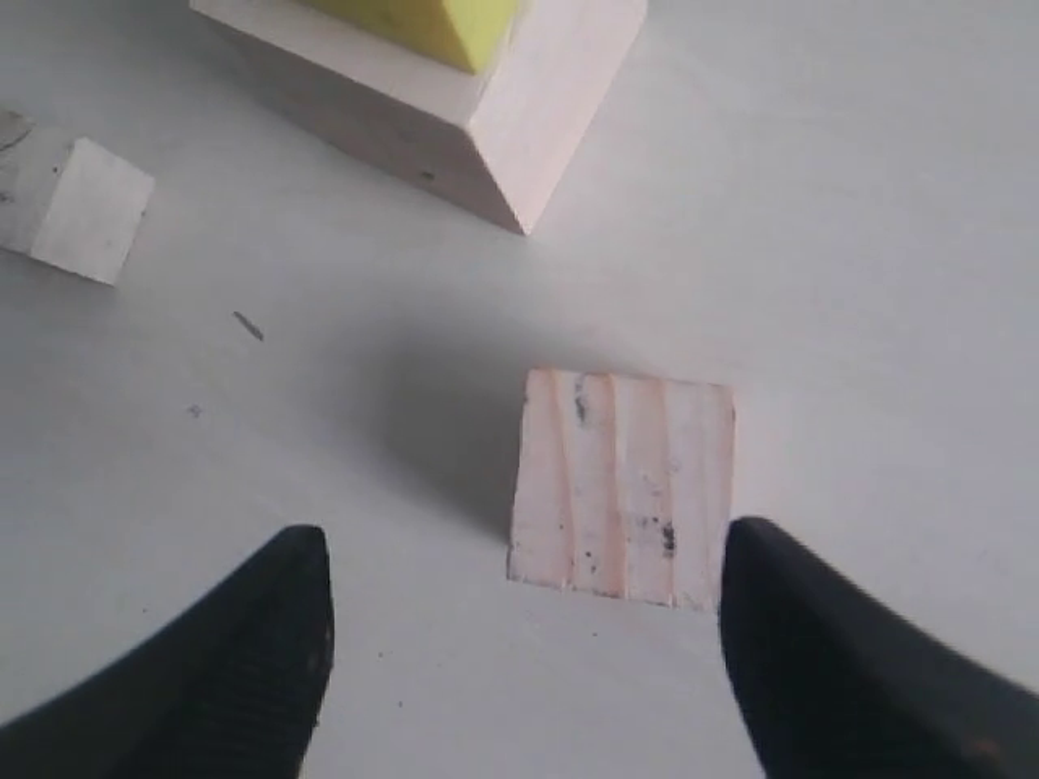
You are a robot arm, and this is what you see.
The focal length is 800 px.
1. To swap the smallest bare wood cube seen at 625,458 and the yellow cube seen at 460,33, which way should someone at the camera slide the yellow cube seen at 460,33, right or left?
right
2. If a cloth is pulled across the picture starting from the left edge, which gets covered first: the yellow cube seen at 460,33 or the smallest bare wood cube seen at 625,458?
the yellow cube
